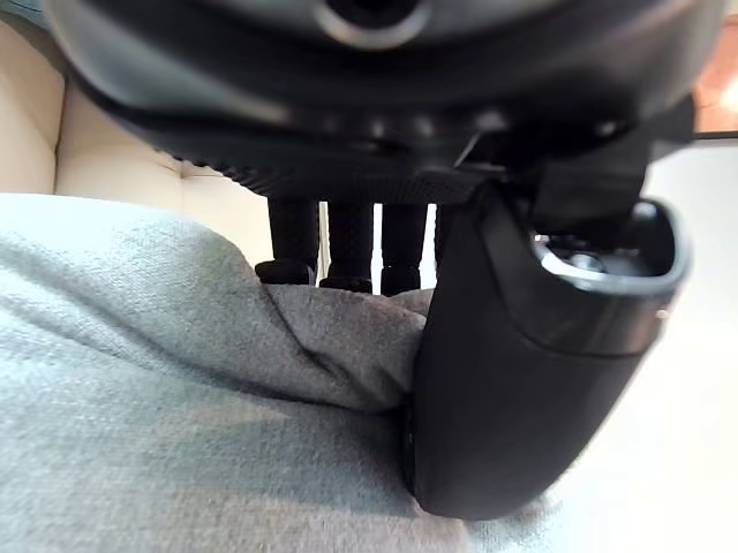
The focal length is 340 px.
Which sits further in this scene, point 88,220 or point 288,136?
point 88,220

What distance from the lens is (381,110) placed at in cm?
4.5

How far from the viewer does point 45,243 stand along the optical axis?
0.222 ft

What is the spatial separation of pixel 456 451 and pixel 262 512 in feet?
0.128

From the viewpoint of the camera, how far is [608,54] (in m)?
0.040

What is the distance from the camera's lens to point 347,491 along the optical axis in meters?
0.073

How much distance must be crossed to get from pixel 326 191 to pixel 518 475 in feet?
0.214

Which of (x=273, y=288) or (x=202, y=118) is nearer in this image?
(x=202, y=118)

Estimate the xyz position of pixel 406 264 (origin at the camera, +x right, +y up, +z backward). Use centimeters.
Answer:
(0.9, 1.2, -12.9)

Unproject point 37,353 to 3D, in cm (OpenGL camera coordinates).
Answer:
(-6.6, -1.1, -6.5)

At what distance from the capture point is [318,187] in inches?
2.66

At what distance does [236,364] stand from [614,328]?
0.065 m

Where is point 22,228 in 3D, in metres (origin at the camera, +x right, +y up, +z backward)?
(-0.073, 0.014, -0.069)

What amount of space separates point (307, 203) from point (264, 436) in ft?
0.222

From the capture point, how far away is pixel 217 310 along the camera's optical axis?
6.9 centimetres

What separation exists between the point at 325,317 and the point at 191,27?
0.164ft

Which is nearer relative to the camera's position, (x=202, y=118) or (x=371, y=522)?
(x=202, y=118)

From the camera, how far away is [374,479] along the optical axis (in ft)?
0.249

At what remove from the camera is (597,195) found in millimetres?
50

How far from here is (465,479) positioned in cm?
6.6
